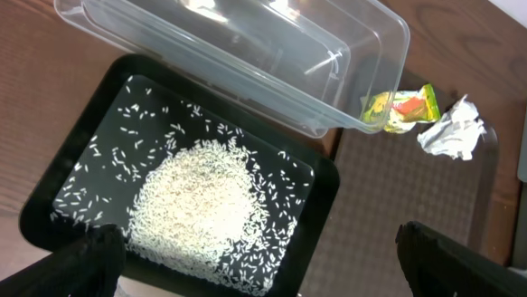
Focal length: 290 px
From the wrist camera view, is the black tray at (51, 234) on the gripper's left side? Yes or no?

yes

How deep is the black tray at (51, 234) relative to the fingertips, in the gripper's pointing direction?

Roughly 0.127 meters.

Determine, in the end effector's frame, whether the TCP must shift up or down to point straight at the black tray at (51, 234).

Down.

